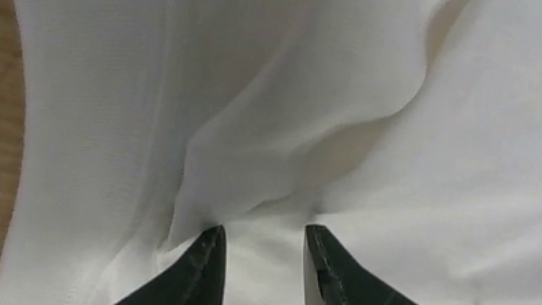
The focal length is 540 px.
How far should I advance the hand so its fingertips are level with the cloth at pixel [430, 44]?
2.2 cm
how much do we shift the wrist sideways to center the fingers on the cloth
4.0 cm to the right
